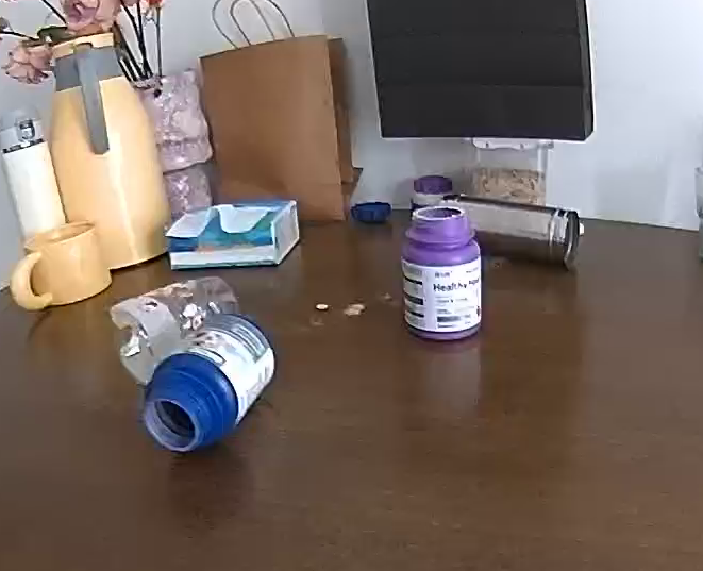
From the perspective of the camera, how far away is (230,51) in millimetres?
955

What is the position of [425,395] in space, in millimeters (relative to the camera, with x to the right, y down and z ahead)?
(55, 80, 477)

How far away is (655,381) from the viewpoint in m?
0.478

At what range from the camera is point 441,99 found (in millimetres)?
809

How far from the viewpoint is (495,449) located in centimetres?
40.6

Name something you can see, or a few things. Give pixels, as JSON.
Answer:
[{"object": "clear plastic cup", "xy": [170, 316]}]

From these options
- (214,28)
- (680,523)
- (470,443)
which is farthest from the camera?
(214,28)

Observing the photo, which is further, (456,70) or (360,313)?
(456,70)

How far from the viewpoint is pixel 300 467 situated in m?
0.401

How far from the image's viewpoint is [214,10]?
98.0 cm

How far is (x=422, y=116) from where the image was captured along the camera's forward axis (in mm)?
827

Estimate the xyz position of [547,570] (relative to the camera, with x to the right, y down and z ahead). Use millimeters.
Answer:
(103, 140, 302)

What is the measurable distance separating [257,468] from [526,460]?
17.2cm

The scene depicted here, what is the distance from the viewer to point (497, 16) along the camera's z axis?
2.443ft

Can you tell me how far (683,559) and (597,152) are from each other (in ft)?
2.357

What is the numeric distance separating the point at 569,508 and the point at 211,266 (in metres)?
0.558

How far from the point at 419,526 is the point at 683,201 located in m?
0.758

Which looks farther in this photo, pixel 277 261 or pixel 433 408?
pixel 277 261
